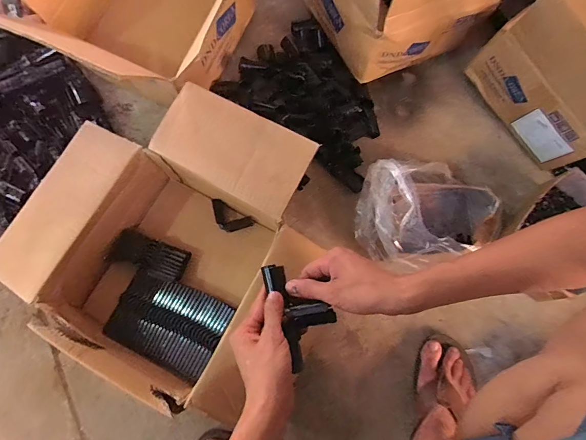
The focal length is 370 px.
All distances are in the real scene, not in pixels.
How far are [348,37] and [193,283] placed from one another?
56.2 cm

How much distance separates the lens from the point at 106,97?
2.641 feet

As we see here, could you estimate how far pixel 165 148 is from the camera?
62.2 cm

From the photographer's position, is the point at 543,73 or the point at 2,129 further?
the point at 2,129

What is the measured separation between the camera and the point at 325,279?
18.53 inches

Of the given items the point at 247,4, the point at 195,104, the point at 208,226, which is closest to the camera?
the point at 195,104

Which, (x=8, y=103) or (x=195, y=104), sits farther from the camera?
(x=8, y=103)

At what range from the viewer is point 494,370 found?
0.69 m

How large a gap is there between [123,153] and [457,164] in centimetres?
64.3

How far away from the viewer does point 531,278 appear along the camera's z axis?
370 mm

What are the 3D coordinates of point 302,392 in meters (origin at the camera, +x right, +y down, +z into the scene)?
(0.017, 0.312, 0.675)

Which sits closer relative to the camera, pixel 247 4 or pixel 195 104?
pixel 195 104

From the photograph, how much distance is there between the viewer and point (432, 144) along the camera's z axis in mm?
783

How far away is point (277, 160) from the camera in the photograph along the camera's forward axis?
24.05 inches

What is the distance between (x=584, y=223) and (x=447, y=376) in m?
0.40

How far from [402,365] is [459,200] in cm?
33.8

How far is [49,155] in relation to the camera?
750 mm

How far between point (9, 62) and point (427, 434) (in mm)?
1055

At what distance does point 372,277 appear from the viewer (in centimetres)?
41.9

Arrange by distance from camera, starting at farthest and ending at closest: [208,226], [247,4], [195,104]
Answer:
[247,4], [208,226], [195,104]

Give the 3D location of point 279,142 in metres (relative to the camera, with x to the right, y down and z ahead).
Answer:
(-0.022, -0.127, 0.610)

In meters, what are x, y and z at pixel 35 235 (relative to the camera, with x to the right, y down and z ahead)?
(-0.427, 0.025, 0.619)

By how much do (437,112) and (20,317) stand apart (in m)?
0.92
